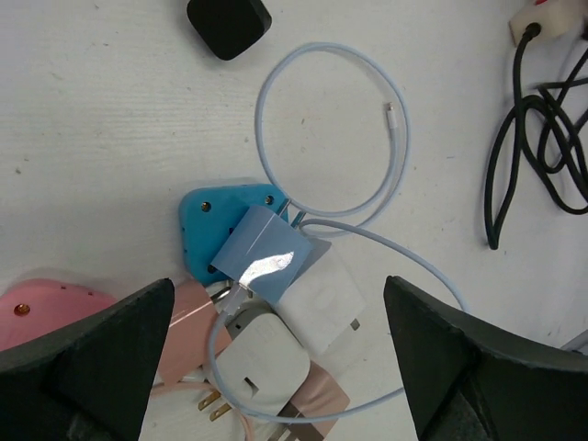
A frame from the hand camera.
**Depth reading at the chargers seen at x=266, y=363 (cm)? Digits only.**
22.8

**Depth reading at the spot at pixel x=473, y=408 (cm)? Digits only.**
7.7

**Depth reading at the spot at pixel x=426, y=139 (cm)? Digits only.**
30.8

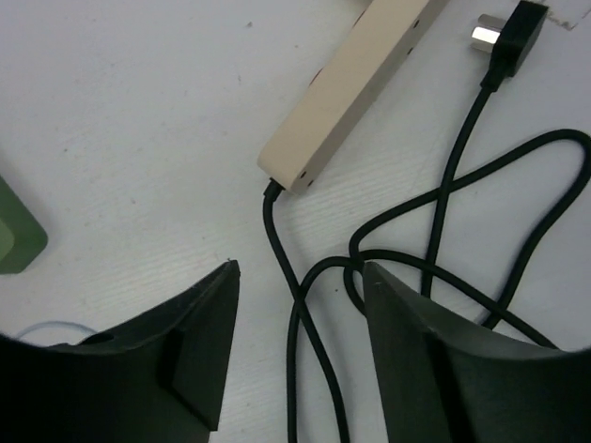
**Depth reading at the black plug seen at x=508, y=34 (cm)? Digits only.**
21.8

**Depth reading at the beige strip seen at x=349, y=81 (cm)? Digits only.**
21.9

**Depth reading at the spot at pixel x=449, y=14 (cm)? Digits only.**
25.5

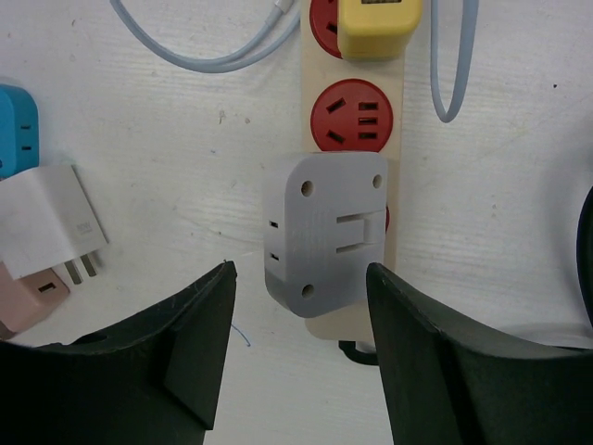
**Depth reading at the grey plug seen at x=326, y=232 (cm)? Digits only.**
14.0

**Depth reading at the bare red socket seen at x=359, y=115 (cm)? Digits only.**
16.0

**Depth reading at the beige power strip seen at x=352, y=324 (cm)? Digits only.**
18.7

